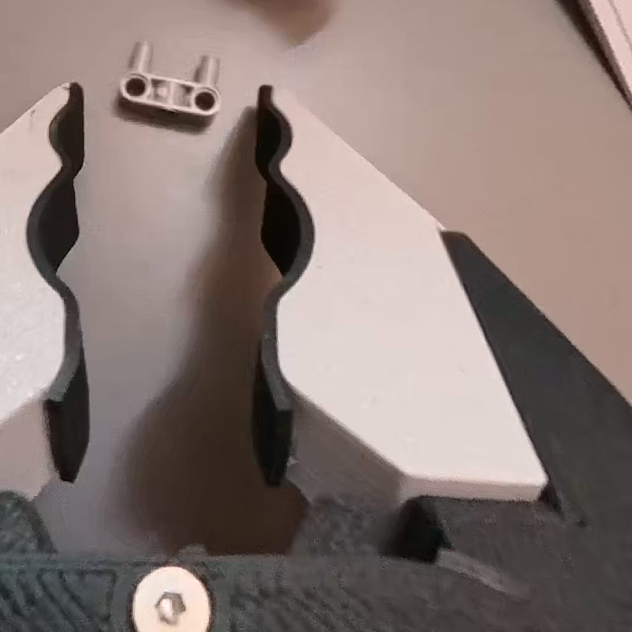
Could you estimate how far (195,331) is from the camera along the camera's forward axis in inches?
5.76

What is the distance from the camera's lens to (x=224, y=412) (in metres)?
0.148

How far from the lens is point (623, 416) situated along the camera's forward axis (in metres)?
0.081

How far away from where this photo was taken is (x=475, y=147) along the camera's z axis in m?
0.168

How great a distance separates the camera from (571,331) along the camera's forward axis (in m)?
0.172

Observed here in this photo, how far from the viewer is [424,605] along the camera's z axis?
0.060 metres

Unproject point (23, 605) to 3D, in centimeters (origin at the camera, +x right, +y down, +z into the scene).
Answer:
(-2.3, 2.1, 5.3)

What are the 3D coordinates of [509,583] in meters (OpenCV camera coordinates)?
(0.014, 0.020, 0.067)

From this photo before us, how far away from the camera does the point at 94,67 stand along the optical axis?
5.53 inches

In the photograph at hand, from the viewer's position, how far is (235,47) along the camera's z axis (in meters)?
0.151

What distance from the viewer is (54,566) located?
55 mm
